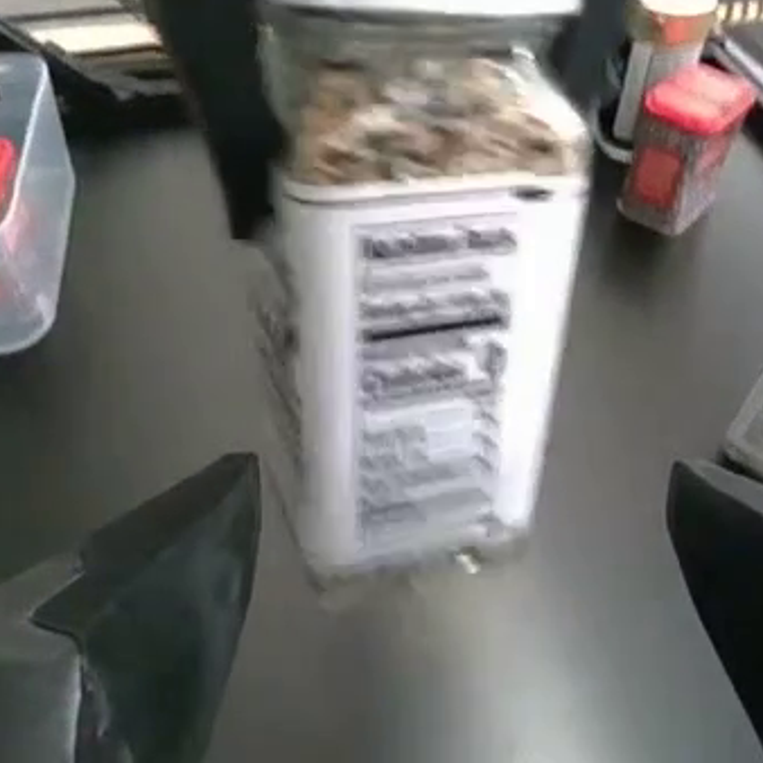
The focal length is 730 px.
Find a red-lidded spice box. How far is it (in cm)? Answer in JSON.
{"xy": [698, 100], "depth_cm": 45.2}
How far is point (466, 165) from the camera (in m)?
0.09
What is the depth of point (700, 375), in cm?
40.6
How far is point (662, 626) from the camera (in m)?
0.31
